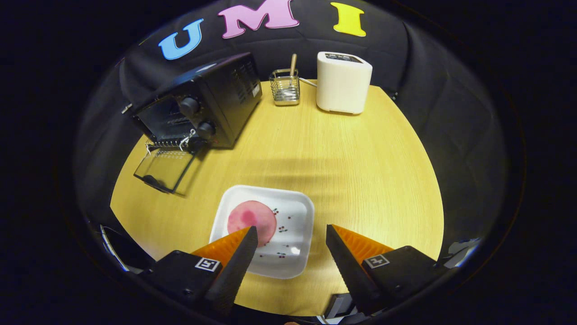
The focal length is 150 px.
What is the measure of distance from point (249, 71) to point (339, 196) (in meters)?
0.393

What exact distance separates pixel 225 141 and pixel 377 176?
0.314 m

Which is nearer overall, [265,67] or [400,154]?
[400,154]

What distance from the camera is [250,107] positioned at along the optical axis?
0.356 m

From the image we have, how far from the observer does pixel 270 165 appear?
0.278m

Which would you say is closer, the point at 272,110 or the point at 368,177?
the point at 368,177

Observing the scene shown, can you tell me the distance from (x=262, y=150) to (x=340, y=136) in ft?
0.567

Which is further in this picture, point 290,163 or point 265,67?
point 265,67

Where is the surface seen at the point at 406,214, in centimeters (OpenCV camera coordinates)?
(20.6, 9.5, 19.4)

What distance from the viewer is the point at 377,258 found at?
2.49 inches

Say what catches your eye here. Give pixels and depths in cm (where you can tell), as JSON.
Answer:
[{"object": "small wire basket", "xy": [285, 88]}, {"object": "black toaster oven", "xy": [203, 108], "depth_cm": 20.0}, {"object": "white toaster", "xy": [342, 83], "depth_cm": 26.6}, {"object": "white square plate", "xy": [288, 216], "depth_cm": 21.9}, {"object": "round wooden table", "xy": [351, 171], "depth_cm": 25.4}]

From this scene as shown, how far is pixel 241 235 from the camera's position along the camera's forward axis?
12.2 centimetres

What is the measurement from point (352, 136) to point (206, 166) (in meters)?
0.333

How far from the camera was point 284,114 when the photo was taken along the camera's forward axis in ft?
1.202

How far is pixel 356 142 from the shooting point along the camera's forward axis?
0.957 feet

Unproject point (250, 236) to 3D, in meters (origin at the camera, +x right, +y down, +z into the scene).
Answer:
(-0.040, 0.075, 0.125)

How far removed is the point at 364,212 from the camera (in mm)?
210

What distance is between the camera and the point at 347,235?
115 mm
